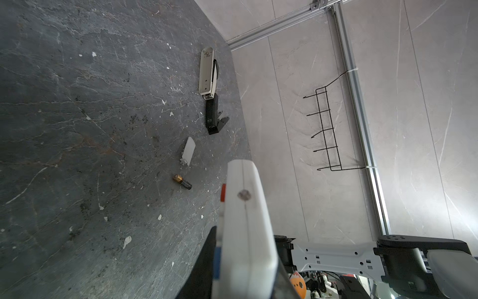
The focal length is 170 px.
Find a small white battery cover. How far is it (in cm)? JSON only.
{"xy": [188, 151], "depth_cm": 33.8}
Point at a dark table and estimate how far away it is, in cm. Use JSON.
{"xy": [77, 129], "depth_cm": 17.6}
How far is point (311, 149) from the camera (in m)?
0.758
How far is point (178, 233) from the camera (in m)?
0.281
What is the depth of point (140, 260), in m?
0.213
